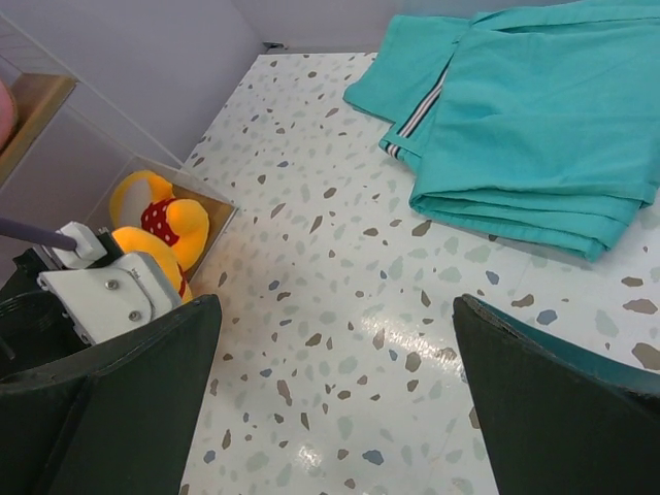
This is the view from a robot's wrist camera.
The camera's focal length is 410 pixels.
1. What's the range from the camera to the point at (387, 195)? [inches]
18.4in
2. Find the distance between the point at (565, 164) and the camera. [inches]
13.4in
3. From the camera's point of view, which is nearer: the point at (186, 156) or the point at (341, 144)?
the point at (341, 144)
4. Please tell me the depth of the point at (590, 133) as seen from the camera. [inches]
13.3in
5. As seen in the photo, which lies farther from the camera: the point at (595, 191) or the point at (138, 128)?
the point at (138, 128)
